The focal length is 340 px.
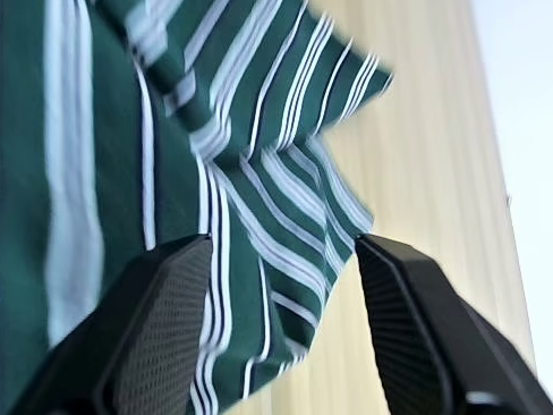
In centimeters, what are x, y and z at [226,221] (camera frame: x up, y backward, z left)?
(-0.6, -15.4, 2.2)

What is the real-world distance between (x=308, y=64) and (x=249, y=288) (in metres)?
0.148

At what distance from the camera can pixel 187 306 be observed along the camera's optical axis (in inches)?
3.30

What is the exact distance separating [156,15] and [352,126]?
0.156 metres

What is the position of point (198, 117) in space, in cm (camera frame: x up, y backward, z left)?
(4.0, -15.6, 3.5)

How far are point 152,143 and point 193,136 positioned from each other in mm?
23

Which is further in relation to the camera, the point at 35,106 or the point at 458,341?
the point at 35,106

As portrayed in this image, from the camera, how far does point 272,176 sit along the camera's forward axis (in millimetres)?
184

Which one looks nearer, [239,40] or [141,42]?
[141,42]

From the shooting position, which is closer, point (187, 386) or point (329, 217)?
point (187, 386)

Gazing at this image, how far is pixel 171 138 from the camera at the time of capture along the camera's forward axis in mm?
140

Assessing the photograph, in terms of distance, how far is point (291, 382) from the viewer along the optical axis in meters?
0.168

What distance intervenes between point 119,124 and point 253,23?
0.358 feet

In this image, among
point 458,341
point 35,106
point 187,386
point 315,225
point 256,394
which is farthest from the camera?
point 315,225

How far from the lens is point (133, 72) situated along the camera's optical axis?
0.134m

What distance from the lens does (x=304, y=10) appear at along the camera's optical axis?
0.751 ft

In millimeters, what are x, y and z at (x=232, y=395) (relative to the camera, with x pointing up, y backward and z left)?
(-78, -142, 18)

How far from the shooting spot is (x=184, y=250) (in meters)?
0.084

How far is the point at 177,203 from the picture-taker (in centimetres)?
13.6

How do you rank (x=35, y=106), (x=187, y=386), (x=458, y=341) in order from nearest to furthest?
(x=458, y=341), (x=187, y=386), (x=35, y=106)

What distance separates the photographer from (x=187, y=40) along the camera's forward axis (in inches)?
6.34

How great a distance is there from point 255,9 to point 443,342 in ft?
0.650

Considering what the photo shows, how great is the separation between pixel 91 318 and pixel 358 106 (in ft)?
0.807
